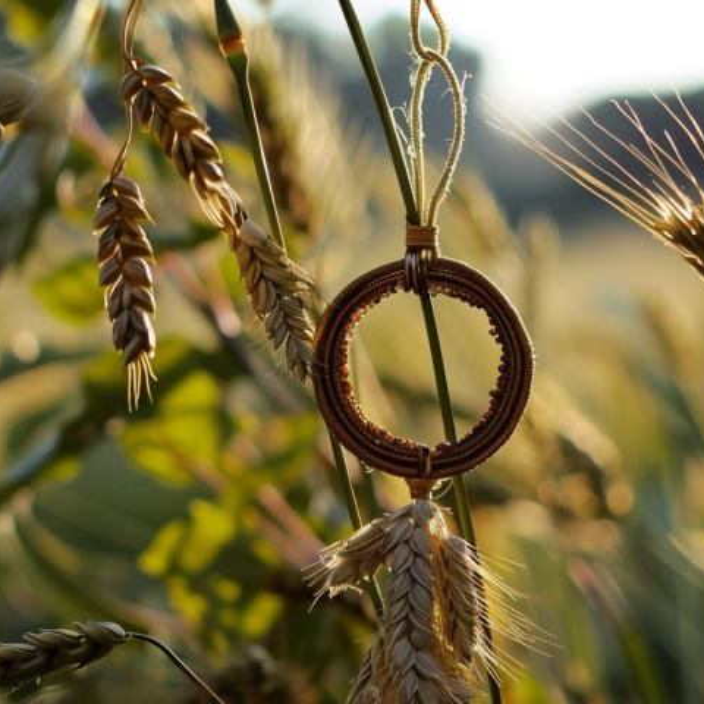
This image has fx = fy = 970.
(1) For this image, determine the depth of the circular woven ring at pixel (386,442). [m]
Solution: 0.248 m from the camera.
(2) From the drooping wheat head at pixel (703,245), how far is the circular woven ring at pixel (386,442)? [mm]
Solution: About 99 mm, straight-line.
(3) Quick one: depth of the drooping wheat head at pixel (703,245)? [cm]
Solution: That's 25.7 cm.
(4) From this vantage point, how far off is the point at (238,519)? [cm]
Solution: I'd say 43.4 cm.
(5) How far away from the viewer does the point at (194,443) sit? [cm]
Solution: I'd say 44.9 cm.
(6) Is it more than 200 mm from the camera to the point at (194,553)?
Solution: Yes
